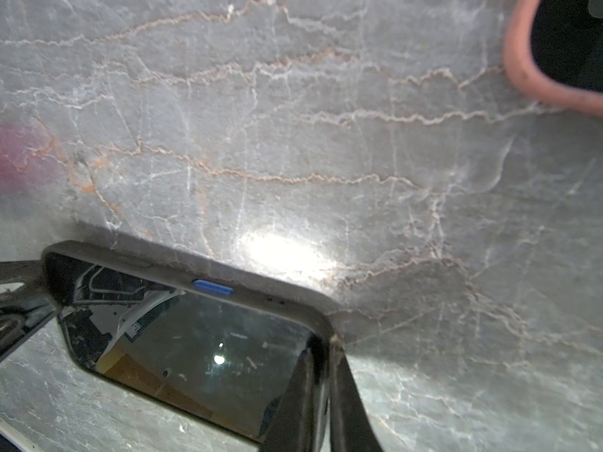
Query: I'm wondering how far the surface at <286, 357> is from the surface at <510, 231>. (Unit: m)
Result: 0.088 metres
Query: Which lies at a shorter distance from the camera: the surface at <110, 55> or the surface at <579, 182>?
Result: the surface at <579, 182>
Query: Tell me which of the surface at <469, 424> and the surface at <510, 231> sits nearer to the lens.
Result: the surface at <510, 231>
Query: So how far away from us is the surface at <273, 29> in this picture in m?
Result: 0.075 metres
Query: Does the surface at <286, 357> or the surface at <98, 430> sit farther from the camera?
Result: the surface at <98, 430>
